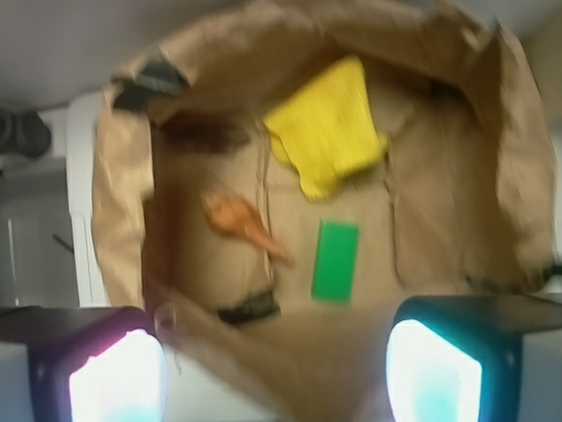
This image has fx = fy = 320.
From the camera's viewpoint, is the spot at (390, 307) closer in than the spot at (299, 400)? True or false?

False

What's the depth of the spot at (218, 174) in this frame?

10.1in

Let me know the depth of the spot at (455, 140).

9.9in

